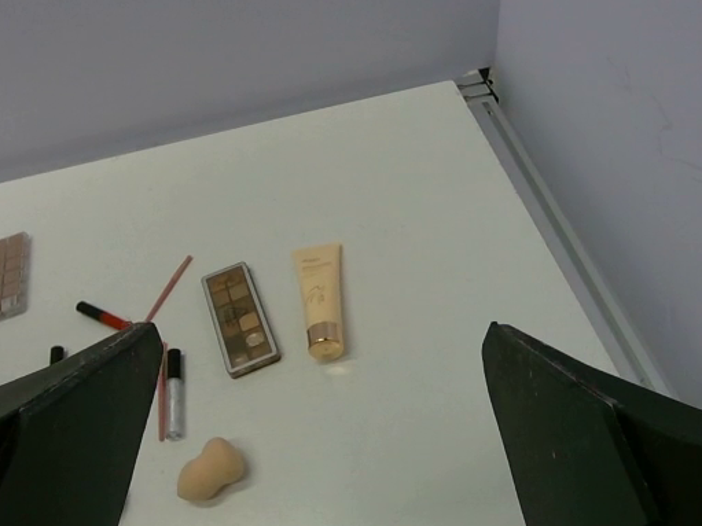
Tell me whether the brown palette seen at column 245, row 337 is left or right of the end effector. Left.
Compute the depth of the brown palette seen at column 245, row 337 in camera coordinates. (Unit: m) 0.531 m.
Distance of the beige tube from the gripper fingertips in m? 0.414 m.
